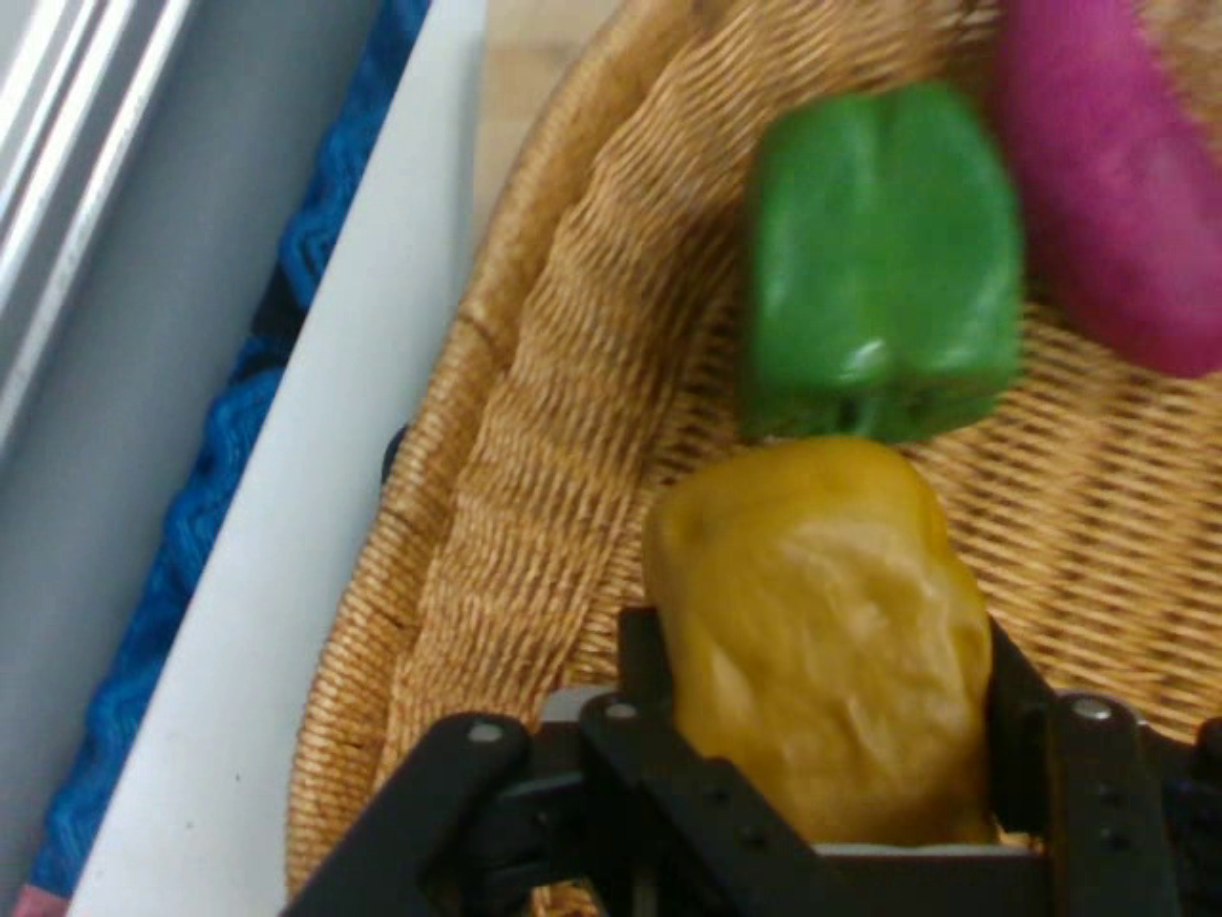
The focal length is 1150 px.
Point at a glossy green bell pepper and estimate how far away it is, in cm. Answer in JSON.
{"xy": [883, 258], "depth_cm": 26.1}
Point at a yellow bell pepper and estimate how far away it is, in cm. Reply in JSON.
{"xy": [825, 633], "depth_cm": 14.9}
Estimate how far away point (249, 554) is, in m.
0.34
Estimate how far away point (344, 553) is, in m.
0.34
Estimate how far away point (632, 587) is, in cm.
30.7
